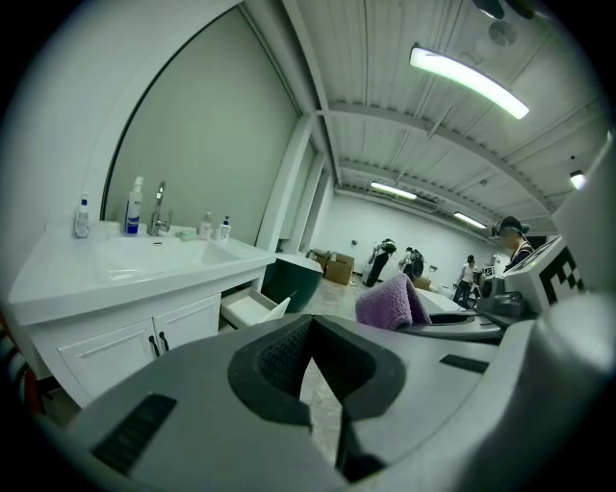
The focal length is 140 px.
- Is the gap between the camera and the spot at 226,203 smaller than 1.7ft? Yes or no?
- No
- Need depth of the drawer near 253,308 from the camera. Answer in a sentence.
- The picture puts the drawer near 253,308 at a depth of 2.3ft.
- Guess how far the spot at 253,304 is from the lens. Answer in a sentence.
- In camera coordinates, the spot at 253,304 has a depth of 2.5ft.
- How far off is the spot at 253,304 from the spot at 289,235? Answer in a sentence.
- The estimated distance from the spot at 253,304 to the spot at 289,235 is 6.7ft.
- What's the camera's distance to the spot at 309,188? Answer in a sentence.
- The spot at 309,188 is at a depth of 8.8ft.
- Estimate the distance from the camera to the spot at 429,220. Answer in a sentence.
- The camera's distance to the spot at 429,220 comes out to 12.6ft.
